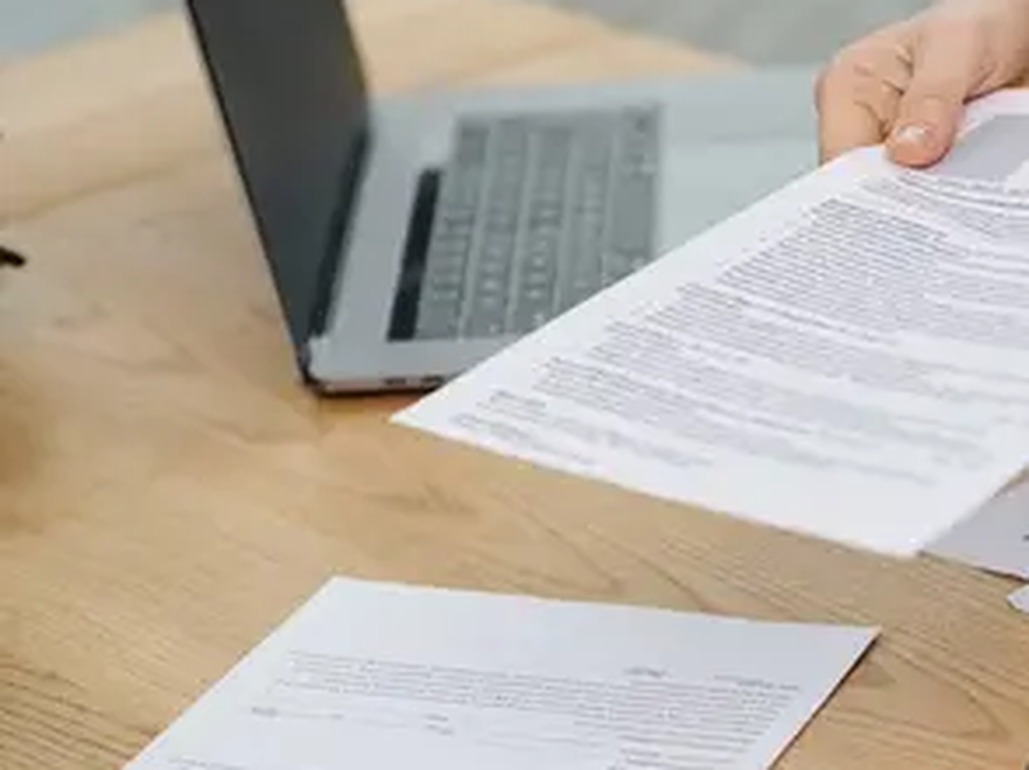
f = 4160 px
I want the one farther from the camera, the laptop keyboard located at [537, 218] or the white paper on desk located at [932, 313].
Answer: laptop keyboard
